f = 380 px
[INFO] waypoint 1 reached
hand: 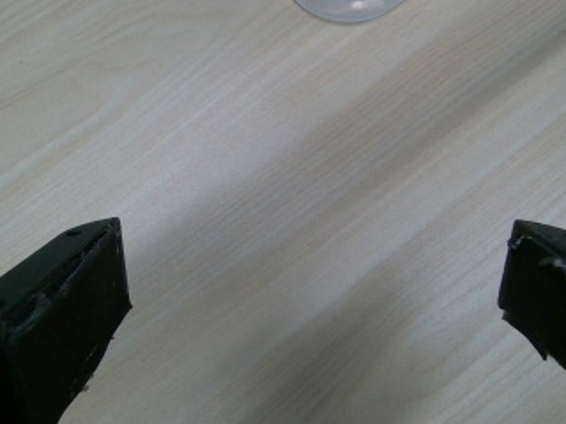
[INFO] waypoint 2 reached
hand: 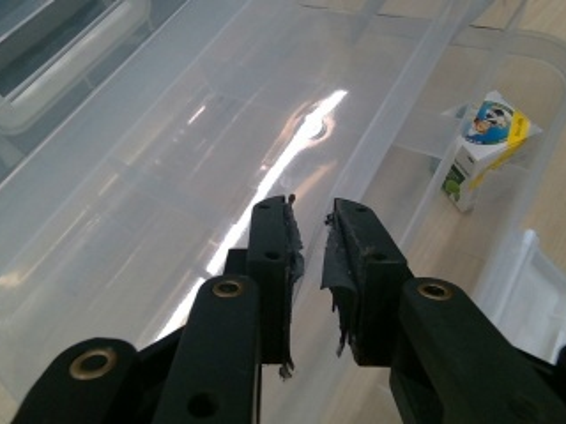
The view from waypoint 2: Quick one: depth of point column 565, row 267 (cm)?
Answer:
25.8 cm.
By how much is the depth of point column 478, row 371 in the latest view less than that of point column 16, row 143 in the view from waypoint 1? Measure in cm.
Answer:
10.7 cm.
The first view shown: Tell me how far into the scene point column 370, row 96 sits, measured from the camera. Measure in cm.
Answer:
16.3 cm.
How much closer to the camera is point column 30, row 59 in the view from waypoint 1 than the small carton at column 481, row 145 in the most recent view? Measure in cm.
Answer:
7.1 cm.
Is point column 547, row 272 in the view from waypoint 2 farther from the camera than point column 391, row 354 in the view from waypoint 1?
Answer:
Yes.
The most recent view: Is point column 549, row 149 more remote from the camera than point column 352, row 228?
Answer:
Yes.
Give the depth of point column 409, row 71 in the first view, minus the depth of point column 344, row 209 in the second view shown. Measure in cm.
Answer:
6.2 cm.
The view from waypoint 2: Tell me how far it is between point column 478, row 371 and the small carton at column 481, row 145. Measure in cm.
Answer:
22.3 cm.
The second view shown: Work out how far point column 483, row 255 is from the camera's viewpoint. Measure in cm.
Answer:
27.6 cm.
